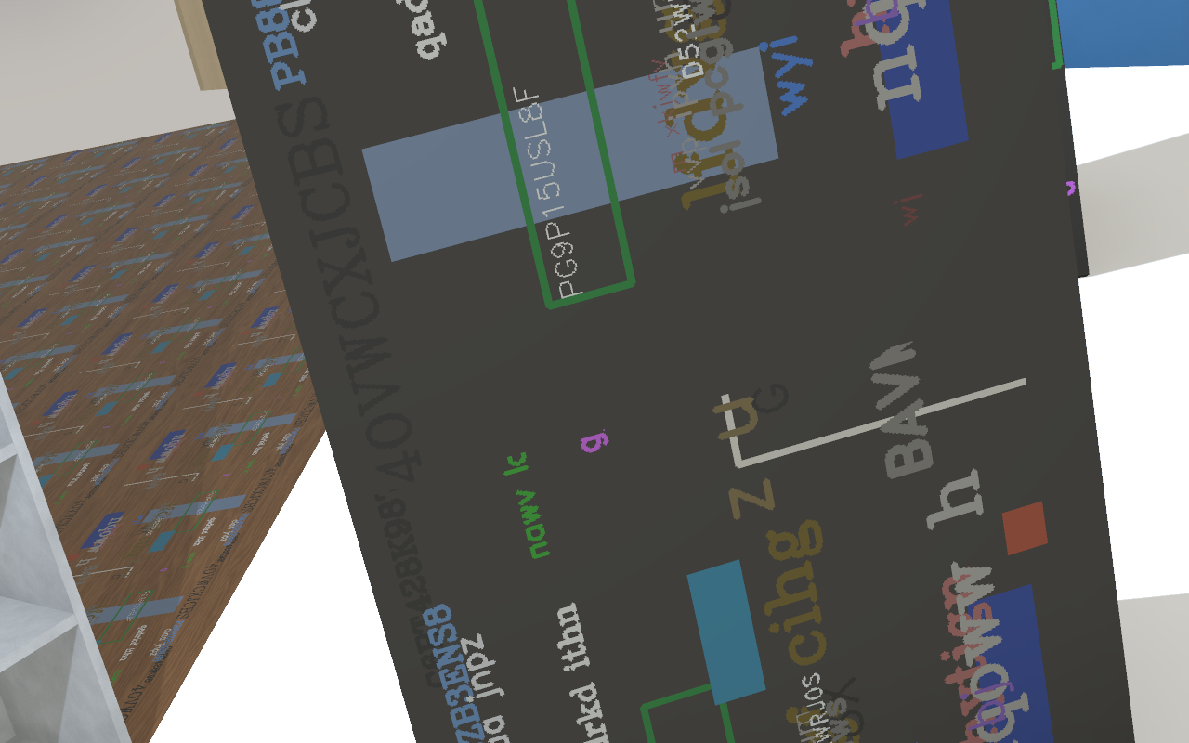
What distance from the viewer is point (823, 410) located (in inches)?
8.77

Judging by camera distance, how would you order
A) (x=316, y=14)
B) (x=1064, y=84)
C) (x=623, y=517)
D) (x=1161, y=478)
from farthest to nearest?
(x=1064, y=84) > (x=1161, y=478) > (x=623, y=517) > (x=316, y=14)

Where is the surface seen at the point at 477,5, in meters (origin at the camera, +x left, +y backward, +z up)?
(0.013, -0.198, 0.041)

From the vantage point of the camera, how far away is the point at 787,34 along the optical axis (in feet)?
0.68

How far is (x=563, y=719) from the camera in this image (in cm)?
22.8

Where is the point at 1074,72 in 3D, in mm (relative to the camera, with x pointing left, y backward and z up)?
(-180, -658, 112)

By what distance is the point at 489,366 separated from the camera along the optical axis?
211mm

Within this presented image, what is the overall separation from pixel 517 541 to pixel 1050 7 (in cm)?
26.8

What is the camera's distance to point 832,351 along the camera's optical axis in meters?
0.22

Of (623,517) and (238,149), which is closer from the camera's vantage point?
(623,517)

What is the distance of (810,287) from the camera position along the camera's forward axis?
0.22 metres

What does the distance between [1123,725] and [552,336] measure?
10.3 centimetres

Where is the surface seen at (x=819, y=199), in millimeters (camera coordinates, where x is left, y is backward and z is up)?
(-27, -214, 21)

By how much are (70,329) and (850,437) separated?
330.0 centimetres

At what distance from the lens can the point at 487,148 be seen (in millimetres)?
203

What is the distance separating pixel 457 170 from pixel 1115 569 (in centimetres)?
16.8

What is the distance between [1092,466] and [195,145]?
485.3 cm

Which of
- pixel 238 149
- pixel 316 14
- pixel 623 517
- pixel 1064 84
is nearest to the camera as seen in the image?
pixel 316 14

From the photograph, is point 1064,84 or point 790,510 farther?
point 1064,84

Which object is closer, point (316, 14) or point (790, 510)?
point (316, 14)

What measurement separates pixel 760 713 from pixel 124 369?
2.92 metres

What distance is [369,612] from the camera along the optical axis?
363mm

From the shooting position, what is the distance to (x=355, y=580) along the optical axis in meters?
0.38
